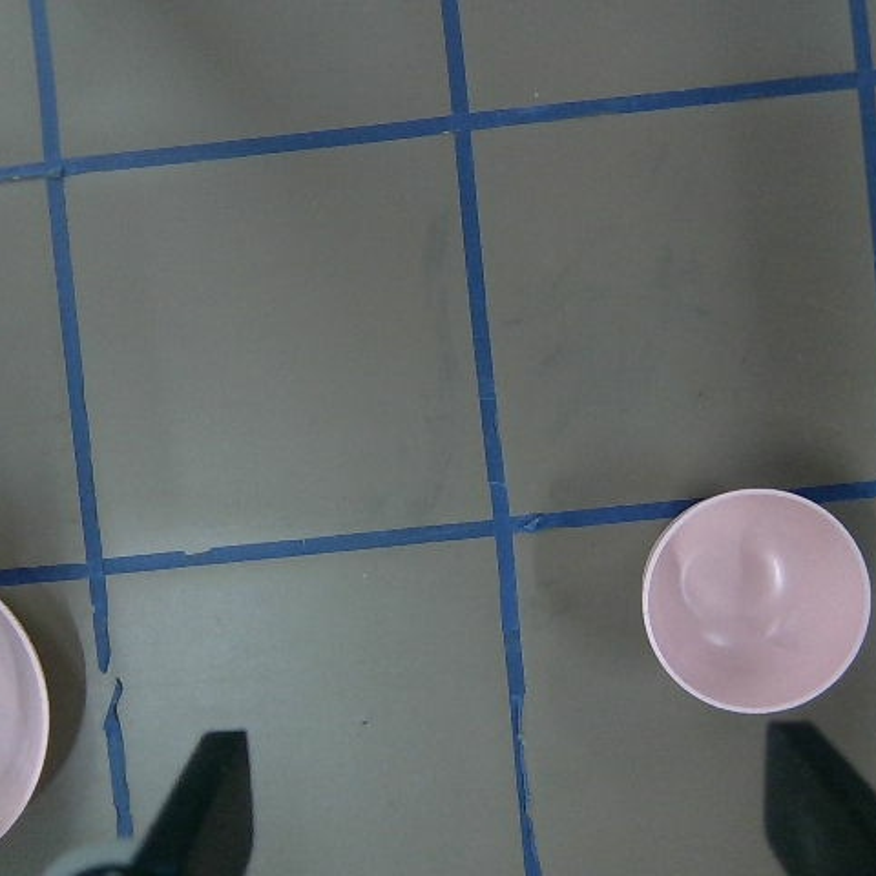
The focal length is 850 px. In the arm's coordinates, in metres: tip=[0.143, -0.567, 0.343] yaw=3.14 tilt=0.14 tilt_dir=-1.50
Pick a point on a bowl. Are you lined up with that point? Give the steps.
Bowl: at (754, 599)
Going straight down, the gripper lands at: (473, 557)
Gap right in the picture ≈ 0.163 m
Gap up in the picture ≈ -0.028 m
Picture right, in the arm's axes = (cos(yaw), sin(yaw)) = (cos(3.14), sin(3.14)) = (-1.000, 0.002)
Picture up, in the arm's axes = (-sin(yaw), cos(yaw)) = (-0.002, -1.000)
Move = gap right · picture right + gap up · picture up = 0.163 · (-1.000, 0.002) + (-0.028) · (-0.002, -1.000) = (-0.163, 0.028) m
Goal = tip + move = (0.143, -0.567) + (-0.163, 0.028) = (-0.020, -0.539) m
Distance to move = √((-0.163)² + 0.028²) = 0.165 m
Lined up (within 0.02 m)? 0.165 ≥ 0.02, so no
